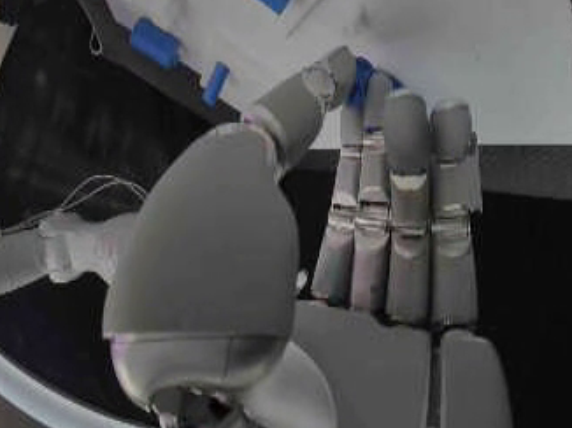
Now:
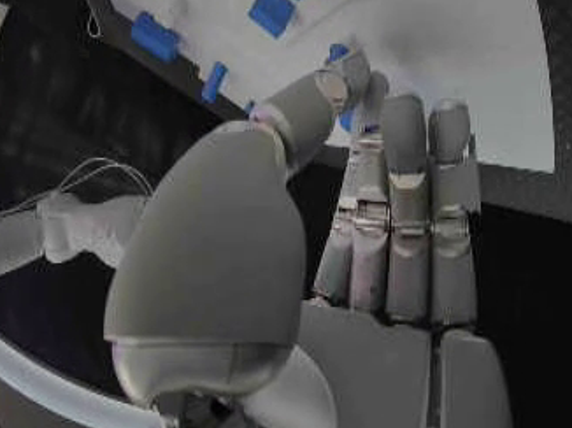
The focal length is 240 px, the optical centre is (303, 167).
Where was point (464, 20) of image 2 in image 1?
out of view
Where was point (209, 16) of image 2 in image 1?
[208, 11]
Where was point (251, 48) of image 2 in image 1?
[253, 41]
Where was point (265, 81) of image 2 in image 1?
[266, 79]
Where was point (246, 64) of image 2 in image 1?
[246, 61]
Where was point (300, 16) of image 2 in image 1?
out of view
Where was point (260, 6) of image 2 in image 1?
out of view
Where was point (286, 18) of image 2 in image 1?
out of view
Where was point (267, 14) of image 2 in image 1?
out of view
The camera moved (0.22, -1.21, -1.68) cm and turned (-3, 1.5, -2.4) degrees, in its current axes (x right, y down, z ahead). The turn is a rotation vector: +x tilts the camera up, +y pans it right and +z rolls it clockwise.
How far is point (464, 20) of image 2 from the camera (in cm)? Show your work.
Same point in image 1: out of view, so can't triangulate
Depth ≈ 8.6 cm
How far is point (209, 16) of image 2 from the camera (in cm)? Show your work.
Same point in image 1: (208, 11)
Lens distortion: too large to triangulate
Depth ≈ 19.2 cm
